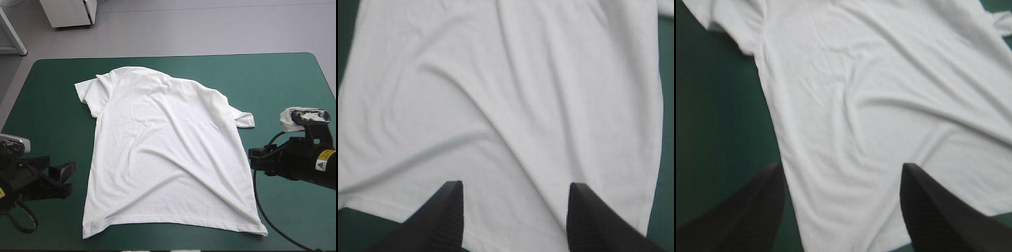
**Question:** Is the gap between the fingertips and the T-shirt at pixel (499, 74) smaller than 60 cm? (Y/N)
**Answer:** Y.

